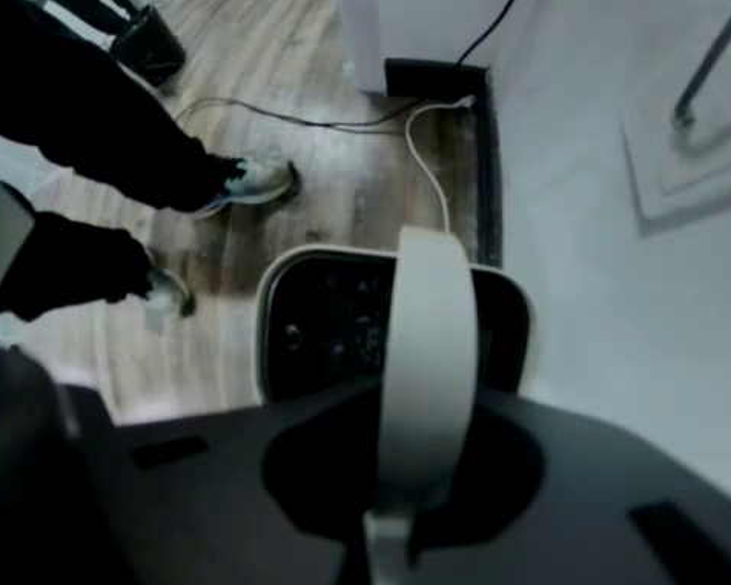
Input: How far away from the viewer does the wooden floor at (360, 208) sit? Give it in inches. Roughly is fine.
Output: ~16 in
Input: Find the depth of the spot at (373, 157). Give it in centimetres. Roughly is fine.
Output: ~41 cm
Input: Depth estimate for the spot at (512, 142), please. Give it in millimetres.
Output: ~240 mm
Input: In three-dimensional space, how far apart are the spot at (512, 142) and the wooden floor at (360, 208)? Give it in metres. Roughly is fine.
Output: ~0.28 m
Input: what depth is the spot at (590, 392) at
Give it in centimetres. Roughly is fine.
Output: ~11 cm
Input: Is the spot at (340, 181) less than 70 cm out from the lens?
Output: yes
